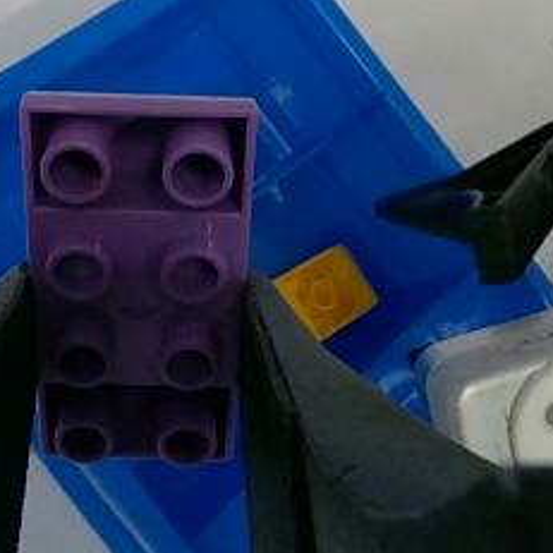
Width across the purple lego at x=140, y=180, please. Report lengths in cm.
Around 3.2 centimeters, I'd say.

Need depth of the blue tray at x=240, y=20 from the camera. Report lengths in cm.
Maybe 43.2 centimeters.

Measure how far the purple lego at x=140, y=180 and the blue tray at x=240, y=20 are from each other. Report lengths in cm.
Looks like 30.7 centimeters.

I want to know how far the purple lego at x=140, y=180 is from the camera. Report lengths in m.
Looks like 0.136 meters.

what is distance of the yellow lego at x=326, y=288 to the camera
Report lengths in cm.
It's 42.1 centimeters away.

